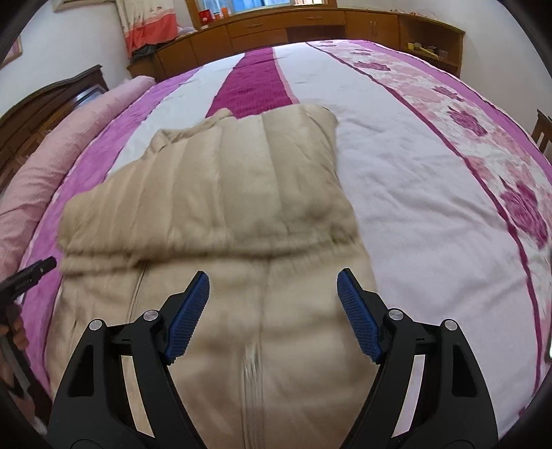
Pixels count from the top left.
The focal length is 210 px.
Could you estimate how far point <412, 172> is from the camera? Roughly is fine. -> roughly 197 mm
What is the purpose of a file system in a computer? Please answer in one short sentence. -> A file system organises how data is stored and retrieved on a storage device.
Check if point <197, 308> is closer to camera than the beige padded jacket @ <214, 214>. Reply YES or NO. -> YES
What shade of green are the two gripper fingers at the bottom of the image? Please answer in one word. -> Black
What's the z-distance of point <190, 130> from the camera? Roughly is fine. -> roughly 329 mm
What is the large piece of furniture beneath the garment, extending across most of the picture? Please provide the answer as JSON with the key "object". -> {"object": "bed"}
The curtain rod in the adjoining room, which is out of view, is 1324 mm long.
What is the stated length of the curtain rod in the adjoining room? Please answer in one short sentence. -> The curtain rod is stated to be 1324 mm long.
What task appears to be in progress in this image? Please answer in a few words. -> Folding a garment on a bed
